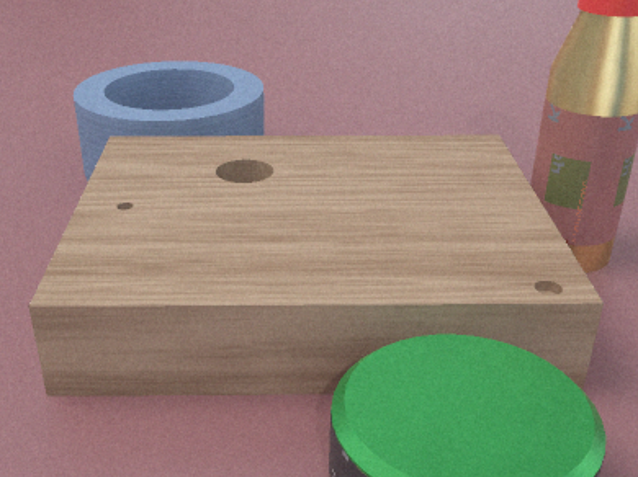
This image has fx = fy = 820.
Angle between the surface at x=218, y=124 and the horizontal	89 deg
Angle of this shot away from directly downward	62 deg
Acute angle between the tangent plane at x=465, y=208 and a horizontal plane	0 deg
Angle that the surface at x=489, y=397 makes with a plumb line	90 deg
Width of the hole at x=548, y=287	10 mm
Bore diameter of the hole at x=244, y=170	28 mm
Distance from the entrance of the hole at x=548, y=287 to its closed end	4 mm
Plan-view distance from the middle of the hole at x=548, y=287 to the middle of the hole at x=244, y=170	160 mm
